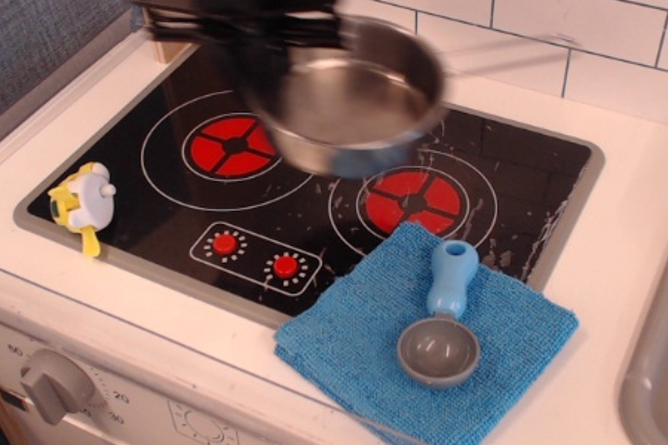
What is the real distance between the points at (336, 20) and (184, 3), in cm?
7.1
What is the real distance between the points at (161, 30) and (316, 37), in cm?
7.9
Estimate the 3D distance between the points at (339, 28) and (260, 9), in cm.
3.8
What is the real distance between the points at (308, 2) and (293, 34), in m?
0.023
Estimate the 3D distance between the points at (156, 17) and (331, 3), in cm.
9.3
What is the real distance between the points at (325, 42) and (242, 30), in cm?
4.1
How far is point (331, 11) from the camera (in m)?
0.416
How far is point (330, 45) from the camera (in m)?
0.431
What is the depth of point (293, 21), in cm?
43.1
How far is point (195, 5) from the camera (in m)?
0.419
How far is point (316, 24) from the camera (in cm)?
42.8
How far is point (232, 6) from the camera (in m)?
0.411
